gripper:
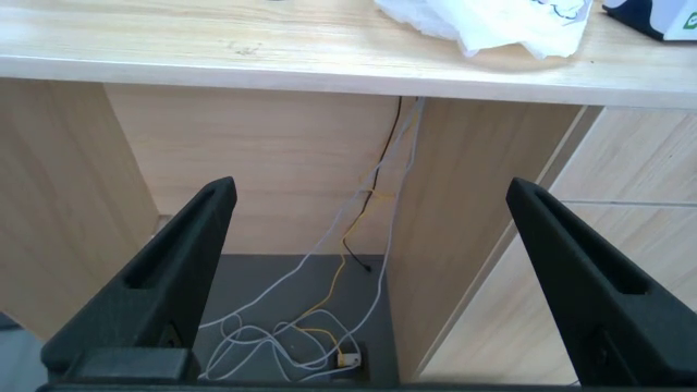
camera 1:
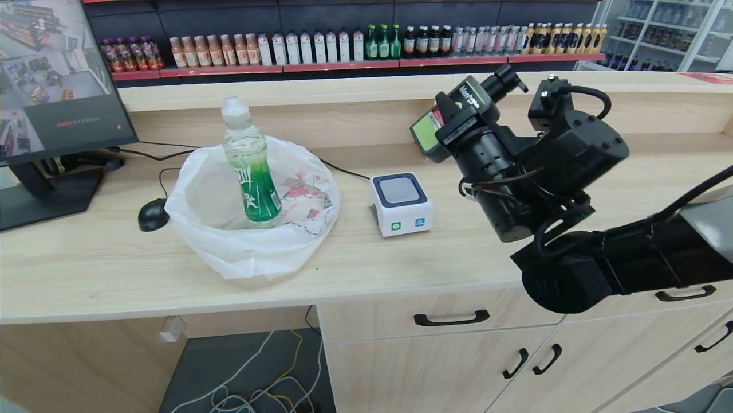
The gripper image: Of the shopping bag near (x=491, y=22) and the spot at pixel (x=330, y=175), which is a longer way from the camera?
spot at pixel (x=330, y=175)
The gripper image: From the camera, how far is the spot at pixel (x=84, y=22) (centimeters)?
30.4
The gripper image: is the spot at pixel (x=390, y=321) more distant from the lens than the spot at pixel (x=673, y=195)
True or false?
True.
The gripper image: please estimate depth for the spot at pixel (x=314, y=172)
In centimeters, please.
106.6
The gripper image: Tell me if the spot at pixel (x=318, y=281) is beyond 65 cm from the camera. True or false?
True.
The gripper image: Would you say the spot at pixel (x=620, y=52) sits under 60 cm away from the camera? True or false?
True.
